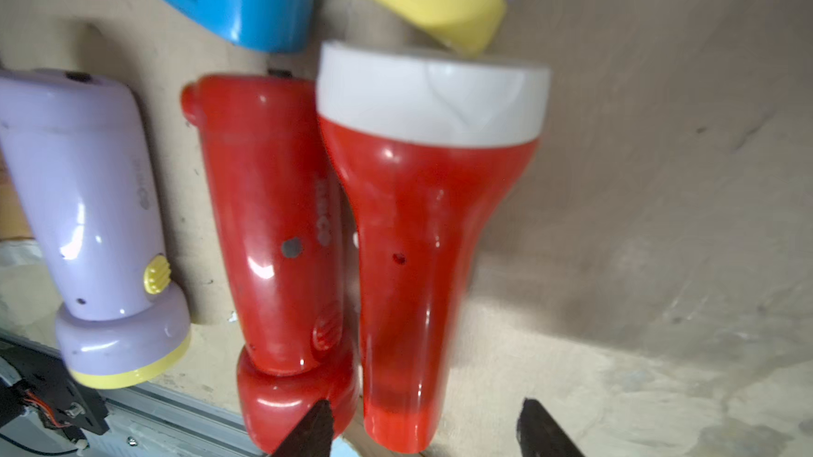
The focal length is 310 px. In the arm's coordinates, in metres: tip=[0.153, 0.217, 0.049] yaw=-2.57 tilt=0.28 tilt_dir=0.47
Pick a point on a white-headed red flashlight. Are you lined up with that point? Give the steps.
White-headed red flashlight: at (420, 239)
Where the gripper would land: (433, 408)
Offset right in the image ≈ -0.002 m
Offset up in the image ≈ 0.057 m
Image right, in the arm's axes = (cos(yaw), sin(yaw)) = (cos(-2.57), sin(-2.57)) = (-0.841, -0.541)
Image up, in the arm's axes = (-sin(yaw), cos(yaw)) = (0.541, -0.841)
Move = offset right × image right + offset up × image up = -0.002 × (-0.841, -0.541) + 0.057 × (0.541, -0.841) = (0.033, -0.047) m
Target = tip + move = (0.153, 0.217) + (0.033, -0.047) = (0.186, 0.170) m
Distance to move = √(0.033² + (-0.047)²) = 0.057 m
Lined up (within 0.02 m)? 0.057 ≥ 0.02, so no
